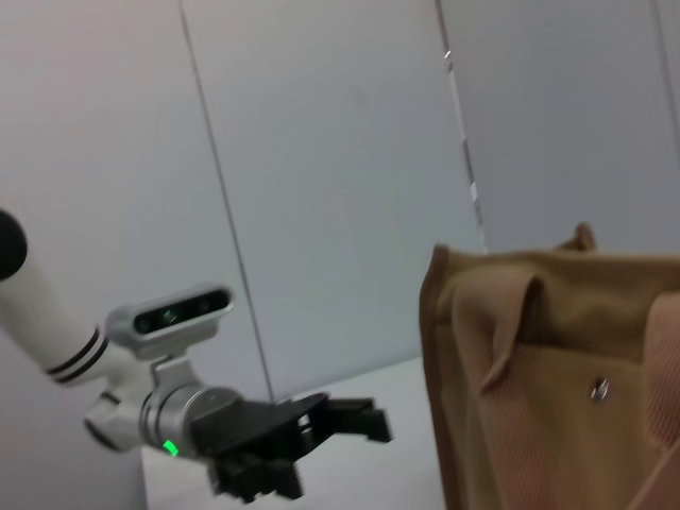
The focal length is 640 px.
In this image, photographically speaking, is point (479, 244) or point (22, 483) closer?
point (22, 483)

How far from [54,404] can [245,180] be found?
38.4 cm

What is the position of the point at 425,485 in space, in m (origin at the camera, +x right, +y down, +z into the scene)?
(0.074, 0.217, 0.616)

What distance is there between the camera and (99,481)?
821mm

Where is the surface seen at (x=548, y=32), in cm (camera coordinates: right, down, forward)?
(26.1, -29.1, 84.0)

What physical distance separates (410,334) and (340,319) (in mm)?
121

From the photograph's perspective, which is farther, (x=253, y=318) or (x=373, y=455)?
(x=253, y=318)

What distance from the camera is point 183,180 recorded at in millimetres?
897

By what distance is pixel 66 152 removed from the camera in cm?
84.6

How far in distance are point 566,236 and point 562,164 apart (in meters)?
0.10

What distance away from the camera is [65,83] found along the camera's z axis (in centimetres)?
84.6

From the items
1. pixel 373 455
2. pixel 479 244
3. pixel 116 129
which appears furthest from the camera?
pixel 479 244

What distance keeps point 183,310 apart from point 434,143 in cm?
61.5

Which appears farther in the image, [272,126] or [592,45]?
[272,126]

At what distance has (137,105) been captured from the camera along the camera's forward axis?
87.7 centimetres

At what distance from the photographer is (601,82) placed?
78.0 centimetres

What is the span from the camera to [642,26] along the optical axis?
0.71 m

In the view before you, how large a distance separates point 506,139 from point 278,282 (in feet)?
1.31

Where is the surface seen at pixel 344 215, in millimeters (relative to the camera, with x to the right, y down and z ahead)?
(-4, -64, 981)

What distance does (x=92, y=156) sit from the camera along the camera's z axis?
0.86 meters

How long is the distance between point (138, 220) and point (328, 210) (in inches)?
10.74

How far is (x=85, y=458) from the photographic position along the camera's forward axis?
32.06 inches

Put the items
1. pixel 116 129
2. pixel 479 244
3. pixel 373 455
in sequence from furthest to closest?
pixel 479 244
pixel 116 129
pixel 373 455
